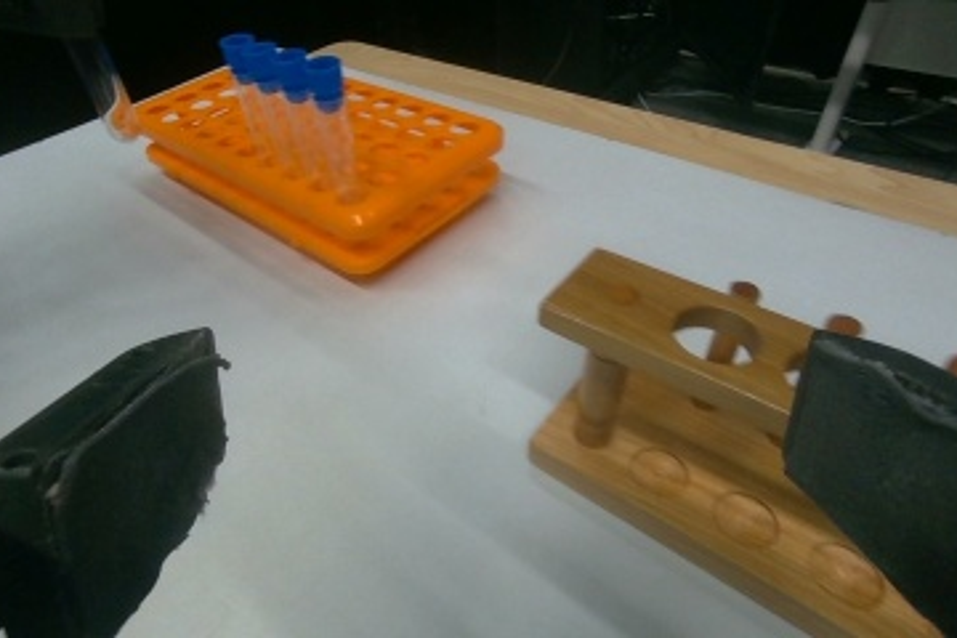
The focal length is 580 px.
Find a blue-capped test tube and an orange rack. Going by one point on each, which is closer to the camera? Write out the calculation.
Blue-capped test tube: at (333, 136), depth ≈ 26.3 cm
Orange rack: at (426, 147), depth ≈ 33.0 cm
Depths: 26.3 < 33.0
Answer: blue-capped test tube
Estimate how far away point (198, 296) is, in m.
0.320
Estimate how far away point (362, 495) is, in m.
0.223
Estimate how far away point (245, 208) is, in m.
0.347
